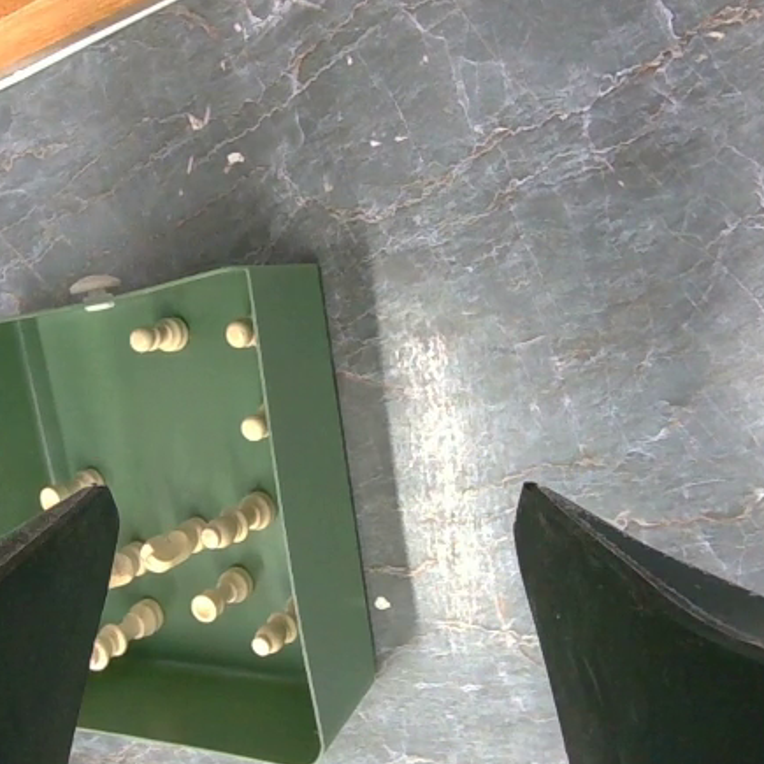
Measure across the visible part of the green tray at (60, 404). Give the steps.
Physical size ≈ 21.0 cm
Edge pixels: (116, 298), (206, 747)
Apparent size = √((206 - 116)² + (747 - 298)²) = 458 px
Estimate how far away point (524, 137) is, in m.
0.271
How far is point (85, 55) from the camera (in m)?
0.347
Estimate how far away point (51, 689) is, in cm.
11.3
